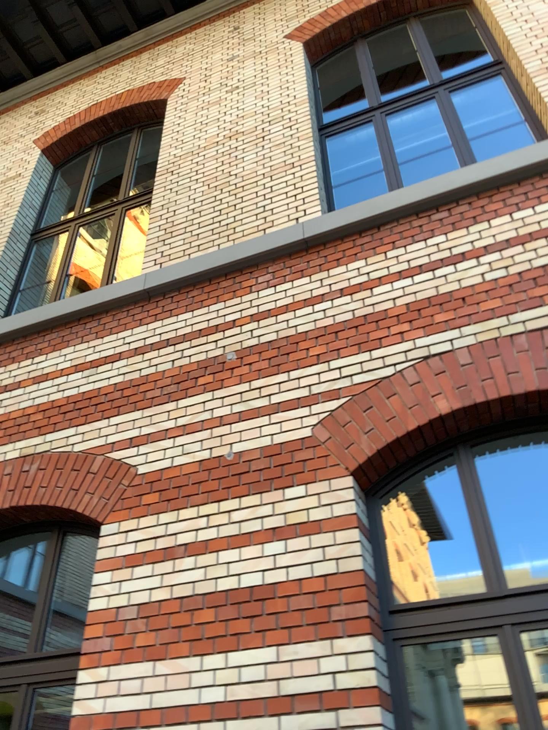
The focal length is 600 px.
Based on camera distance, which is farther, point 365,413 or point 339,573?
point 365,413

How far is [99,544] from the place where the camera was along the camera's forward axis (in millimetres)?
3467

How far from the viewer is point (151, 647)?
3.00 m

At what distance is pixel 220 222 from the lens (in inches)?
193

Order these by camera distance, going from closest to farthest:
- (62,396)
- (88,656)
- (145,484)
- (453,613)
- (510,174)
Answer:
(453,613) → (88,656) → (145,484) → (510,174) → (62,396)

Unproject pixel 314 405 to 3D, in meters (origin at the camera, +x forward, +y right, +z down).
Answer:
(3.52, 0.24, 0.28)

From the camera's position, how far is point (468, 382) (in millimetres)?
3252

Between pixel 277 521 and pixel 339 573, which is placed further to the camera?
pixel 277 521

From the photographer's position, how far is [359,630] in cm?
271

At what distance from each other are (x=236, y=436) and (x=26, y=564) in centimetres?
171

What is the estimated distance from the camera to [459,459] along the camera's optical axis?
11.1 ft

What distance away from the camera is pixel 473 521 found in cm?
360

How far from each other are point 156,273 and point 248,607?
2739mm

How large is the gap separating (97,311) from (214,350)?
1.29 metres

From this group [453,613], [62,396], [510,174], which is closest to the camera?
[453,613]

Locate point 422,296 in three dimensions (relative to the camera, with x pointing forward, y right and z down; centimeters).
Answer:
(371, 92, -38)

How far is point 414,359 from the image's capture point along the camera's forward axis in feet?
11.3

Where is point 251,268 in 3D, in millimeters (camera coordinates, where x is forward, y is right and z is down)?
(4449, -160, -662)

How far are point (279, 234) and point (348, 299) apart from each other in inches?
33.8

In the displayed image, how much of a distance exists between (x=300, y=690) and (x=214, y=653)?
46cm

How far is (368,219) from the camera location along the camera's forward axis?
4242mm

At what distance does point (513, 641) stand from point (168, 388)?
247 centimetres

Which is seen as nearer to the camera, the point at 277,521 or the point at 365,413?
the point at 277,521
